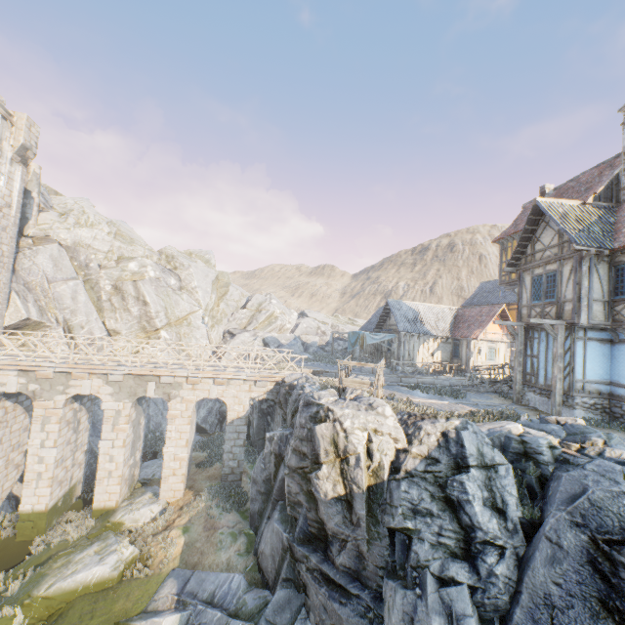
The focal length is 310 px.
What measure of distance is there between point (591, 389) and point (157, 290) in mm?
34536

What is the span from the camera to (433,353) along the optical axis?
28219 mm

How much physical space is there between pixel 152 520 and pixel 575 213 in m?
24.6

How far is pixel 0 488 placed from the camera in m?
16.0

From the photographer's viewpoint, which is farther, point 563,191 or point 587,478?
point 563,191

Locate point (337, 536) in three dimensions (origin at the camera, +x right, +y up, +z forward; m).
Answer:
(0.74, -6.62, 9.23)

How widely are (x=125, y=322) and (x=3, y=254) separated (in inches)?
453

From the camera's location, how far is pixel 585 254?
1274 centimetres

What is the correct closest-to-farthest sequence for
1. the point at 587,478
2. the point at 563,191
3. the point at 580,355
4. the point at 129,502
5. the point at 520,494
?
the point at 587,478 < the point at 520,494 < the point at 580,355 < the point at 129,502 < the point at 563,191

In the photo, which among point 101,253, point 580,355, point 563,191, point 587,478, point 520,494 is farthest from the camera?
point 101,253

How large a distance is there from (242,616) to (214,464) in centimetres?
992

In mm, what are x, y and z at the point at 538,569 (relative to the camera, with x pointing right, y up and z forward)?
(4838, -5507, 6688)

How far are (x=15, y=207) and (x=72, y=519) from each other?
1908 centimetres

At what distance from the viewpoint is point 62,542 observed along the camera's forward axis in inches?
544

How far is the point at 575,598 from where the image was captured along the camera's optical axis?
627 cm

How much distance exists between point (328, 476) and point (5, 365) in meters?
15.7

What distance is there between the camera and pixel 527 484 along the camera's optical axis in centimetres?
855

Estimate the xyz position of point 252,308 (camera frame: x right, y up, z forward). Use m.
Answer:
(-7.72, 0.57, 40.19)

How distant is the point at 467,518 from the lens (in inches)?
303

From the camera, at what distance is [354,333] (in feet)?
95.3

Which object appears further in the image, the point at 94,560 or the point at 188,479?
the point at 188,479

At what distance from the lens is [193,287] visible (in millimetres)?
36406

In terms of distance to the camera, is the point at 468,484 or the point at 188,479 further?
the point at 188,479
